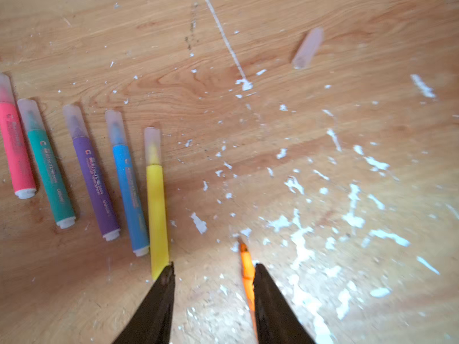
Of the pink pen located at 16,149 and the orange pen located at 247,274, which do my fingertips lie closer to? Tell me briefly.

It would be the orange pen.

How far left or right should I steer the arm to line up with the fitted cap located at 1,87? Tell me briefly.

Around 22.5 cm left.

Determine the left-right offset of the blue pen located at 128,193 from the fingertips. Tell me briefly.

Something like 7.4 cm left.

With depth held fixed, what translation aligns the gripper with the spare cap located at 307,47? Tell me briefly.

It needs 10.5 cm right and 10.0 cm up.

Determine whether the green pen located at 49,166 or the purple pen located at 95,181 is closer to the gripper's fingertip. Tell me briefly.

The purple pen — that one's closer.

